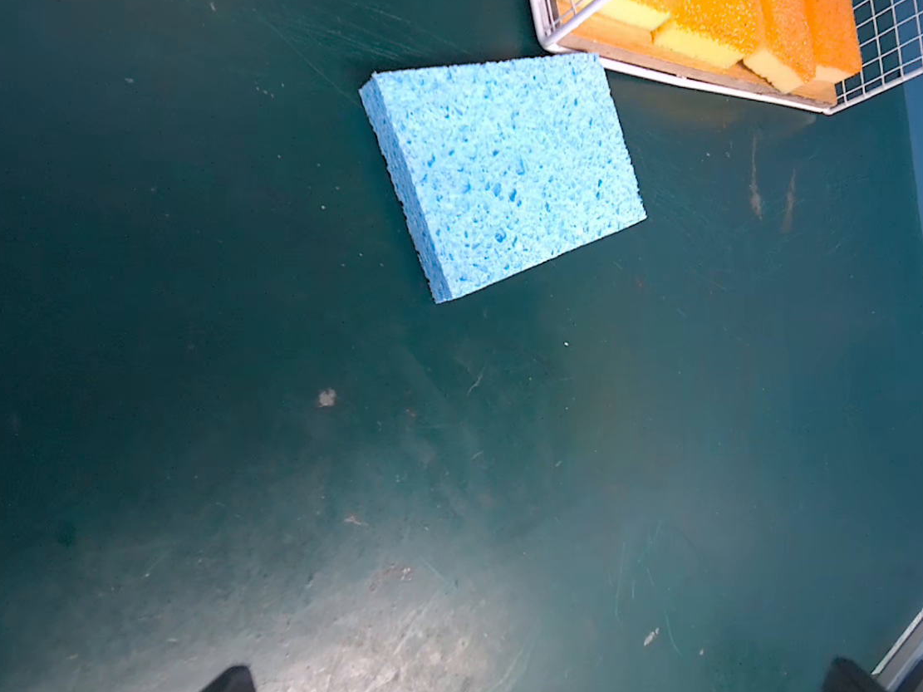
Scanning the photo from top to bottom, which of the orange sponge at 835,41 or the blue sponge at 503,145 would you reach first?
The orange sponge.
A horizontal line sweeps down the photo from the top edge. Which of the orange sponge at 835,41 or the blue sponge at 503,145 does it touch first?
The orange sponge.
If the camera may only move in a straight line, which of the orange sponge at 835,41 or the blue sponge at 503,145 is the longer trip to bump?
The orange sponge.
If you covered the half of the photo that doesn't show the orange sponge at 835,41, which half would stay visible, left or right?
Right.
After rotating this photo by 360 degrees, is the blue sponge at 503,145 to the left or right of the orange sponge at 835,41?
Left.
